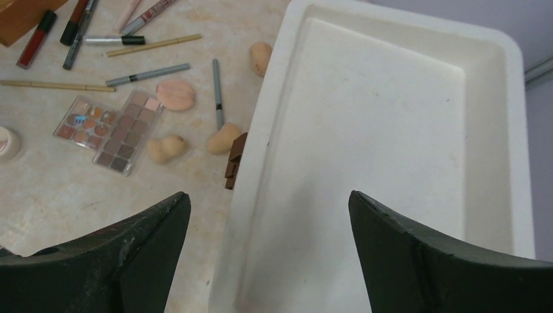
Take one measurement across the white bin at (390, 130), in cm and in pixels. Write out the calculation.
Physical span ≈ 20.9 cm
Edge pixels: (242, 156), (528, 156)
Span in the image = 528 − 242 = 286 px
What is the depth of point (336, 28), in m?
0.250
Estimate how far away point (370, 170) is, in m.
0.219
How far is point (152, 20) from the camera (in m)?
0.483
